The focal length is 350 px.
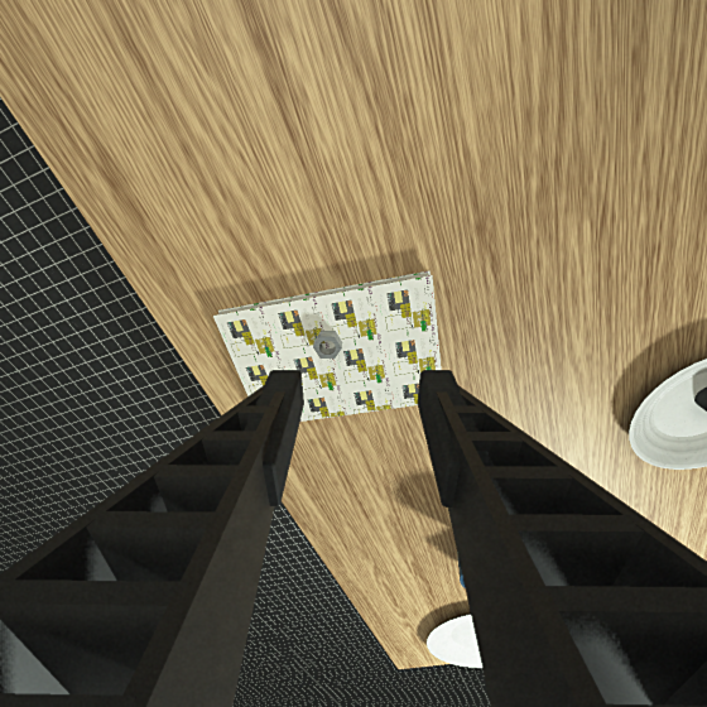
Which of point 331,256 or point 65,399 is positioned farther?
point 65,399

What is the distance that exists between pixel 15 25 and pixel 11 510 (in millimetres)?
2264

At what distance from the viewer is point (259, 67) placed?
266 mm

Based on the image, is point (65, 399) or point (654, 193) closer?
point (654, 193)

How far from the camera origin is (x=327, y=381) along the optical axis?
1.285ft

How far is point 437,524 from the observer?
0.54m

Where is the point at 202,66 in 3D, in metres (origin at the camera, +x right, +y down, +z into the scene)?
(-0.115, -0.219, 0.267)

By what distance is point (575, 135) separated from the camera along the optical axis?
0.925 ft

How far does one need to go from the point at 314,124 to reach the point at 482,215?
0.16 metres

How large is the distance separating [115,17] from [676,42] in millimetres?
407

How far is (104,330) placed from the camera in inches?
46.82

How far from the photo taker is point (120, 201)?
0.32m

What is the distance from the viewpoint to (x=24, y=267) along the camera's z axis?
1.09 m

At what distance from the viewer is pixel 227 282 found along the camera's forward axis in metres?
0.35

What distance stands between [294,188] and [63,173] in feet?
0.67

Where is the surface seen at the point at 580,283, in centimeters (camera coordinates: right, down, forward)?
(22.2, -6.9, 34.3)

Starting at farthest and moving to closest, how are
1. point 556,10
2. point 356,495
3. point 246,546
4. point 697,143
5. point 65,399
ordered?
1. point 65,399
2. point 356,495
3. point 697,143
4. point 556,10
5. point 246,546

